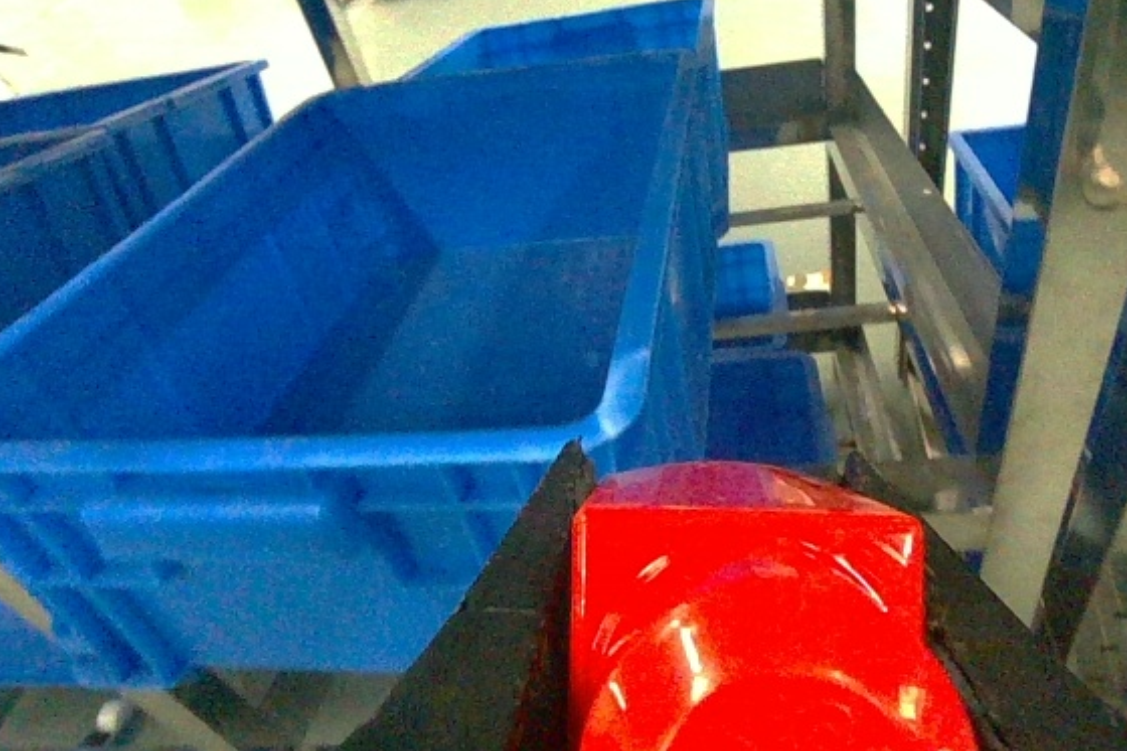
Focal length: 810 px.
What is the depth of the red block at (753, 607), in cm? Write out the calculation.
Actual size ~ 3.1 cm
Edge pixels: (570, 607), (926, 607)
Size in pixels = 926 - 570 = 356 px
Depth = focal length * actual size / size in pixels = 810 * 3.1 / 356 = 7.1 cm
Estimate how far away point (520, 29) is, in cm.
106.5
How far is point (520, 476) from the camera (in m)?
0.28
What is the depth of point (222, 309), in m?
0.53
